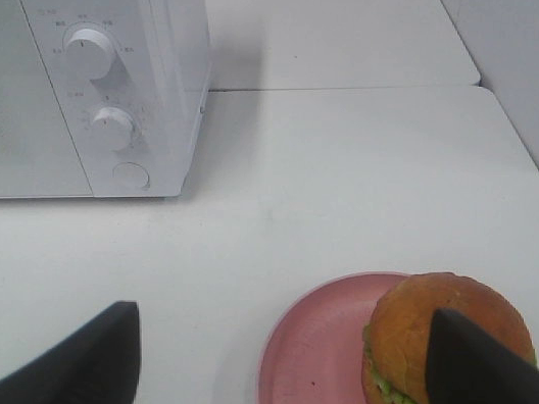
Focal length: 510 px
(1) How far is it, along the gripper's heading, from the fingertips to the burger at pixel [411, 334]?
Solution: 0.134 meters from the fingertips.
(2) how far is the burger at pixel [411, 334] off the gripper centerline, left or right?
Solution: I'd say 0.070 meters to the right.
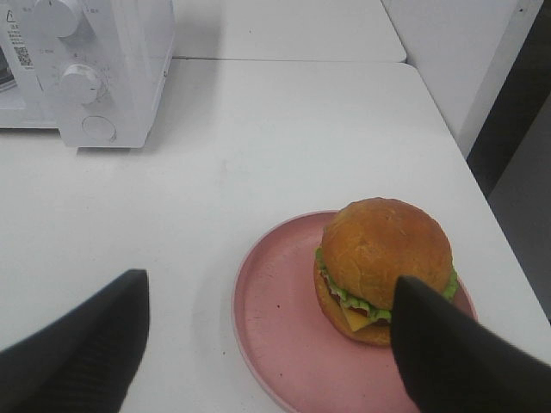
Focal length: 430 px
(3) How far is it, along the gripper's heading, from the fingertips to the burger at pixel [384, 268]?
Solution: 0.169 meters from the fingertips.
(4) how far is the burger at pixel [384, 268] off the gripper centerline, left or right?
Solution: I'd say 0.082 meters to the right.
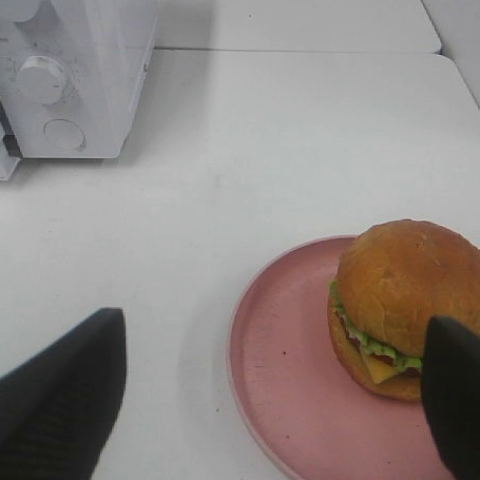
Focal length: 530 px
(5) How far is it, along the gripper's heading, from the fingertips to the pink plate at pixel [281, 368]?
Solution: 0.208 meters from the fingertips.
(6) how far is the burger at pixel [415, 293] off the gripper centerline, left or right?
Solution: I'd say 0.083 meters to the right.
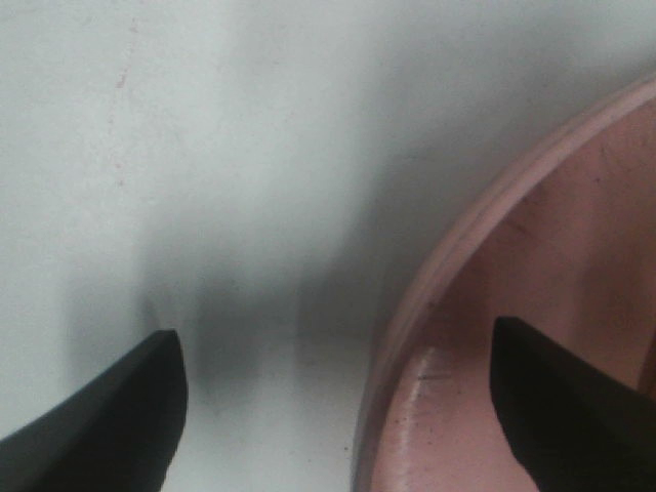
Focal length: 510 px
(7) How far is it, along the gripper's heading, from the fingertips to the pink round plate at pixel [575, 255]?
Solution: 0.008 meters from the fingertips.
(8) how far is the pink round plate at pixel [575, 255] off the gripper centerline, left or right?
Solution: I'd say 0.058 meters to the right.
